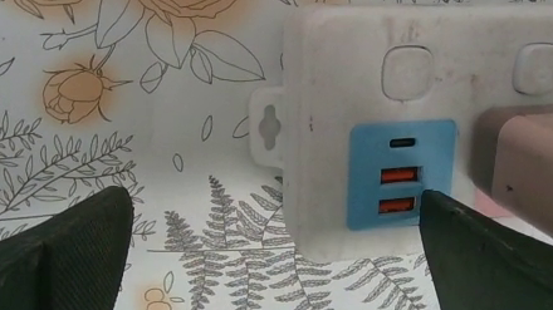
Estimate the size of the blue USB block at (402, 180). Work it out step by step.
Actual size: about 3.2 cm
Endpoints: (402, 122), (402, 225)
Size in the image = 225 - 122 = 103 px
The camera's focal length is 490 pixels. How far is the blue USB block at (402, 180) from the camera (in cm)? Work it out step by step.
Distance = focal length * actual size / size in the image = 490 * 3.2 / 103 = 15.2 cm
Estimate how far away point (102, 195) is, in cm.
13.5
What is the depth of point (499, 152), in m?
0.136
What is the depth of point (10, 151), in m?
0.156
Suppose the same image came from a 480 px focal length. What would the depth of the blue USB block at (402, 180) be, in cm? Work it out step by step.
Distance = focal length * actual size / size in the image = 480 * 3.2 / 103 = 14.9 cm
